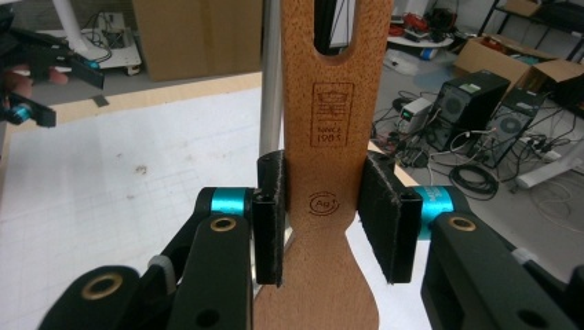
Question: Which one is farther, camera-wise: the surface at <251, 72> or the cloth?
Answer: Can't see any cloth.

Question: The surface at <61, 46> from the surface at <311, 61>, distance? Roughly is fine.
Answer: 42 centimeters.

Question: Where in the image can you see the spatula?
Answer: <324, 206>

